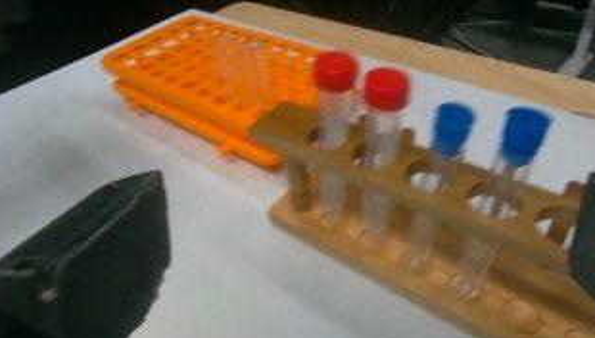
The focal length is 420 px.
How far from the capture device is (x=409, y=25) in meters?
1.616

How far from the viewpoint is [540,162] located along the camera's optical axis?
30.5cm

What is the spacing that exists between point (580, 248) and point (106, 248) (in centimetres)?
9.0

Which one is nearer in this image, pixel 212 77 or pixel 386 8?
pixel 212 77

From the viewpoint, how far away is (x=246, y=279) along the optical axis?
0.267 meters

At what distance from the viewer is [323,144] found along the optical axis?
0.220 metres

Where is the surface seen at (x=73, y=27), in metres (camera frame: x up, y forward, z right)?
(0.363, 1.104, -0.573)

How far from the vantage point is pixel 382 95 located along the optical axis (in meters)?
0.170

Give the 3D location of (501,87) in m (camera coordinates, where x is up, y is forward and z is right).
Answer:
(0.085, 0.420, 0.213)

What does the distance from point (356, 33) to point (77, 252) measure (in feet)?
1.784

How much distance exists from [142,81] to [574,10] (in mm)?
2157

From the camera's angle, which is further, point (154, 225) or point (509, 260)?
point (509, 260)

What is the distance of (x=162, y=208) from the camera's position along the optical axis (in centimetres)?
8.5

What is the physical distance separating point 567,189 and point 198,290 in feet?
0.705

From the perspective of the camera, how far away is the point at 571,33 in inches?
66.78

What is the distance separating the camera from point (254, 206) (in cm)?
31.5

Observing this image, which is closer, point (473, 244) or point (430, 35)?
point (473, 244)

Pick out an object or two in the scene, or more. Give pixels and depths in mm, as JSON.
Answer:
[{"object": "wooden rack", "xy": [457, 214], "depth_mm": 174}]
